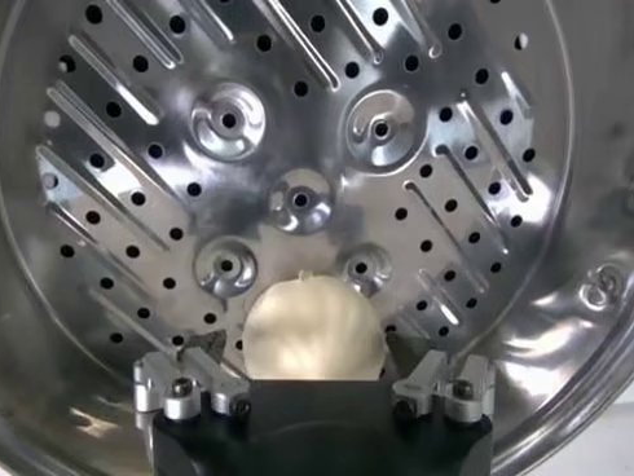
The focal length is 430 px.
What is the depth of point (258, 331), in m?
0.234
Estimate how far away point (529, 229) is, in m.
0.229
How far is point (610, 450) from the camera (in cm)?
45.2
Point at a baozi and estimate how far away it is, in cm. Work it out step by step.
Position in the image: (309, 333)
Edges: (245, 325), (381, 325)
Size in pixels = 381 − 245 = 136 px
True size ≈ 7.6 cm
Distance = focal length × true size ÷ size in pixels = 430 × 7.6 ÷ 136 = 24.0 cm
